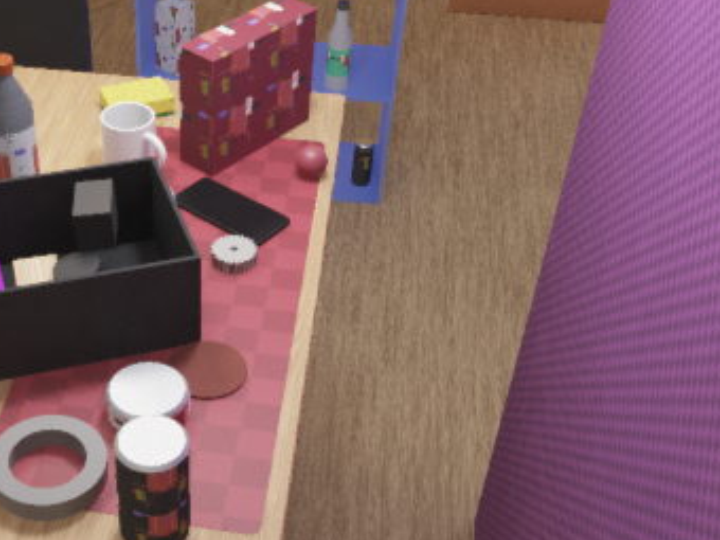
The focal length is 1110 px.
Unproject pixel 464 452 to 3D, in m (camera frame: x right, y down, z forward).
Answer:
(0.219, 0.389, 2.409)

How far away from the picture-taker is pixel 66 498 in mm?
997

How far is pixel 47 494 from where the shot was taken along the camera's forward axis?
99.8cm

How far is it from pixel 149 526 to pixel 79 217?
0.38 metres

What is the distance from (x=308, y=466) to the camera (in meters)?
2.33

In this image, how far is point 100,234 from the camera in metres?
1.20

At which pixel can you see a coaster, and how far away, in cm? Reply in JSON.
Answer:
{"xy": [210, 369], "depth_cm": 117.9}

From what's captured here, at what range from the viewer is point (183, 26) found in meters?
2.84

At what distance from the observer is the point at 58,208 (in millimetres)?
1267

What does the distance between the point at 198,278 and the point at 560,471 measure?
2.032 feet

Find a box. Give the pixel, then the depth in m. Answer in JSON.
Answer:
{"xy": [246, 83], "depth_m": 1.440}

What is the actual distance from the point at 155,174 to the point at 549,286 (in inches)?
28.77

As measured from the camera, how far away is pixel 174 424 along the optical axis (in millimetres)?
953

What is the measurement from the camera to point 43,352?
113.8cm

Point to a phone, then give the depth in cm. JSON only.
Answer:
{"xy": [231, 210], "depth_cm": 140.2}

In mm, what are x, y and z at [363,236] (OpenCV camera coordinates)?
(5, -89, 2977)

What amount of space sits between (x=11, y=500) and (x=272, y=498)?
0.813 ft
